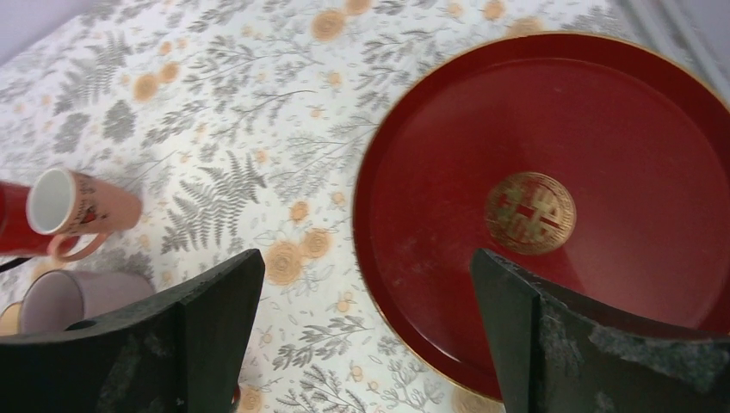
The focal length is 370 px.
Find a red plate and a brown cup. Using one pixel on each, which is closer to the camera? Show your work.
Red plate: pixel (548, 152), depth ≈ 31.8 cm
Brown cup: pixel (77, 206), depth ≈ 37.1 cm
Depths: 31.8 < 37.1
Closer to the camera: red plate
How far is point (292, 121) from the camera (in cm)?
40.7
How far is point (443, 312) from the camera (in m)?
0.325
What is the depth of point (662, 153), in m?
0.292
